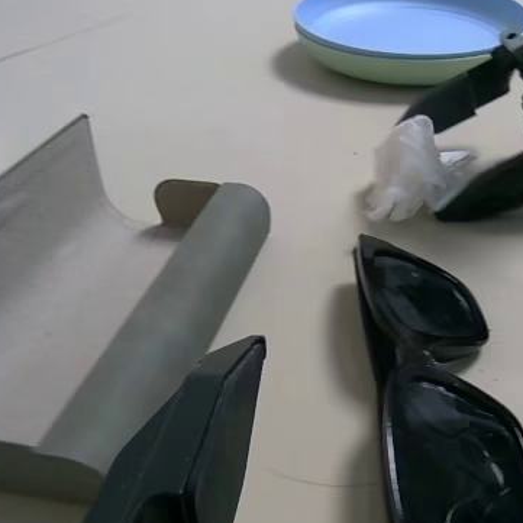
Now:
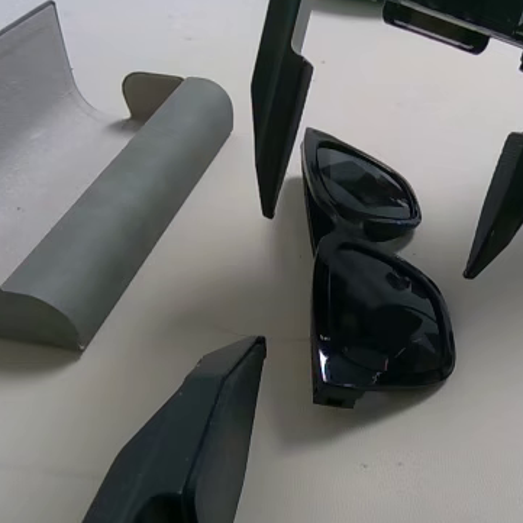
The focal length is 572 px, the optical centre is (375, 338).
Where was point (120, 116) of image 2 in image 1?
[152, 222]
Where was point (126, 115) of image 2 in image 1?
[158, 220]
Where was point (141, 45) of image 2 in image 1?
[168, 142]
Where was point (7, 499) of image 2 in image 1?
out of view
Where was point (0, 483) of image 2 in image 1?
out of view
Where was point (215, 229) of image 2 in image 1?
hidden
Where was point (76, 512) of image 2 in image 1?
out of view
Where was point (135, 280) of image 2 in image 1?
hidden
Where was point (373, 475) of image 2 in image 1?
out of view
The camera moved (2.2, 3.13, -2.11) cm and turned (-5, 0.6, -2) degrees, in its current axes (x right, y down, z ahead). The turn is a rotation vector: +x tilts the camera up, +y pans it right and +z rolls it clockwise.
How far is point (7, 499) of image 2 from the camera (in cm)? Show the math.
Match in image 1: out of view, so can't triangulate
Depth: about 16.8 cm
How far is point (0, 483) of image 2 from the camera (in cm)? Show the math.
Match in image 1: out of view, so can't triangulate
Depth: about 17.1 cm
